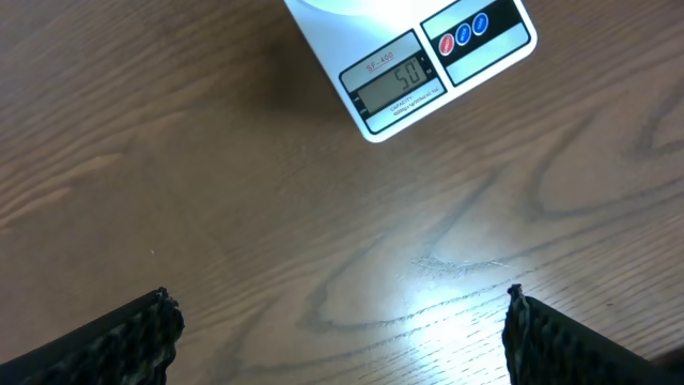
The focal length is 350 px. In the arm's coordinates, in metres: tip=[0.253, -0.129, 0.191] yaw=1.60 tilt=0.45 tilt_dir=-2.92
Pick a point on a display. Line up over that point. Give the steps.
Display: pixel (407, 76)
Where the gripper would land: (364, 230)
Error right in the image ≈ 0.034 m
Error up in the image ≈ 0.122 m
Image right, in the arm's axes = (cos(yaw), sin(yaw)) = (cos(1.60), sin(1.60)) = (-0.029, 1.000)
Image up, in the arm's axes = (-sin(yaw), cos(yaw)) = (-1.000, -0.029)
Move = error right · image right + error up · image up = 0.034 · (-0.029, 1.000) + 0.122 · (-1.000, -0.029) = (-0.123, 0.030) m
Target = tip + move = (0.253, -0.129) + (-0.123, 0.030) = (0.130, -0.099) m
Distance to move = √((-0.123)² + 0.030²) = 0.127 m
Already lined up (within 0.02 m)? 0.127 ≥ 0.02, so no
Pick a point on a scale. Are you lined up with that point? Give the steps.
Scale: pixel (407, 52)
Where the gripper would land: (364, 230)
Error right in the image ≈ 0.033 m
Error up in the image ≈ 0.139 m
Image right, in the arm's axes = (cos(yaw), sin(yaw)) = (cos(1.60), sin(1.60)) = (-0.029, 1.000)
Image up, in the arm's axes = (-sin(yaw), cos(yaw)) = (-1.000, -0.029)
Move = error right · image right + error up · image up = 0.033 · (-0.029, 1.000) + 0.139 · (-1.000, -0.029) = (-0.140, 0.029) m
Target = tip + move = (0.253, -0.129) + (-0.140, 0.029) = (0.113, -0.100) m
Distance to move = √((-0.140)² + 0.029²) = 0.143 m
Lined up (within 0.02 m)? 0.143 ≥ 0.02, so no
